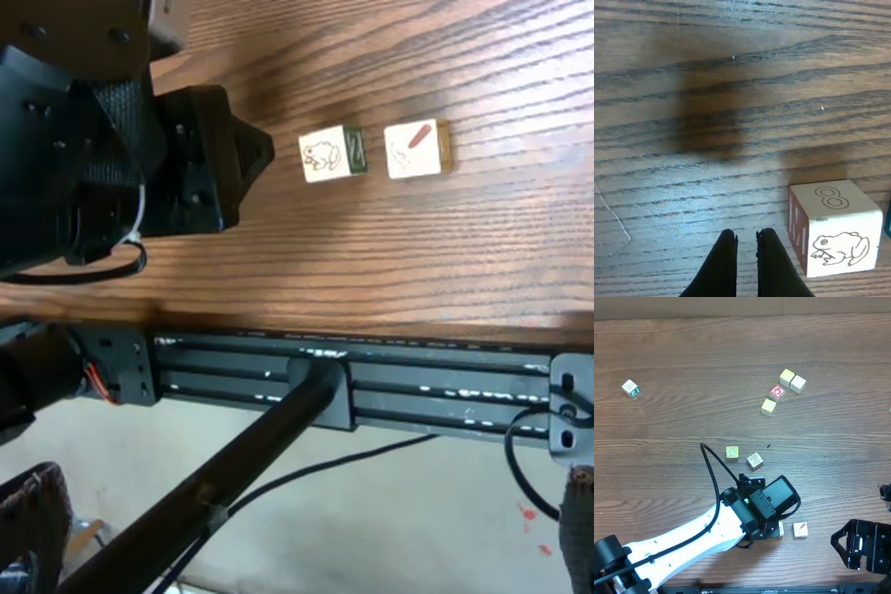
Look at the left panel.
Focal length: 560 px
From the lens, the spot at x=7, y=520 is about 7.8 centimeters away.
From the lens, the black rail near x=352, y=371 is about 38.1 centimeters away.
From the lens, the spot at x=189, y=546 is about 24.9 centimeters away.
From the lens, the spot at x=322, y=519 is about 156.2 centimeters away.
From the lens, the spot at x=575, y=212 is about 30.8 centimeters away.
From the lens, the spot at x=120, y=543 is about 22.8 centimeters away.
